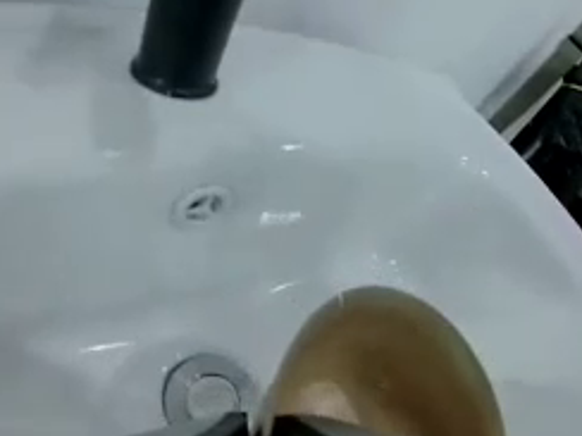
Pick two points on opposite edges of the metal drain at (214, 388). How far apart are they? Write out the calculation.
Physical size ≈ 6.0 cm
Opposite edges: (163, 388), (254, 388)
Size in the image = 254 − 163 = 91 px
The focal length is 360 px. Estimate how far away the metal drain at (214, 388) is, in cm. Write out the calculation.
Depth = focal length × physical size ÷ size in the image = 360 × 6.0 ÷ 91 = 23.7 cm
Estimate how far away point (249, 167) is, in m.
0.184
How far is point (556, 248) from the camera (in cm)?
25.2
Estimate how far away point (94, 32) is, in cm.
16.5
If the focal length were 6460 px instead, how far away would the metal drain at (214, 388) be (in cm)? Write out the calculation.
Depth = focal length × physical size ÷ size in the image = 6460 × 6.0 ÷ 91 = 425.9 cm
